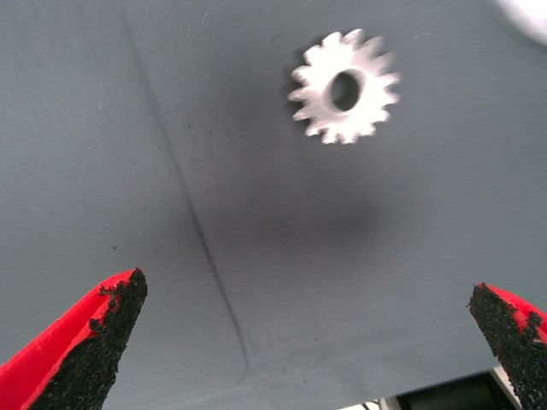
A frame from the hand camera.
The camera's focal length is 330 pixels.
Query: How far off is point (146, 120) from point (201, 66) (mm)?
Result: Roughly 34 mm.
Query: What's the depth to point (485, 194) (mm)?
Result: Roughly 186 mm.
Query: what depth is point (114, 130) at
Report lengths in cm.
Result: Roughly 14.5 cm.
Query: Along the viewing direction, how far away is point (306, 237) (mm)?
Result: Roughly 182 mm.
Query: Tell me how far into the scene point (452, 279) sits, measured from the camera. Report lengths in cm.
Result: Roughly 21.0 cm.
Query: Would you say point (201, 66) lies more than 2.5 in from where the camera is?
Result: Yes.
